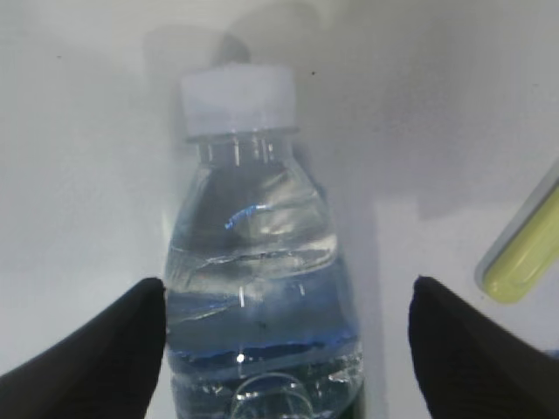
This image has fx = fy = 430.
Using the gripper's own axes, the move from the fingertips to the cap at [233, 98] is 0.6 in to the left, 2.2 in up and 0.4 in forward.
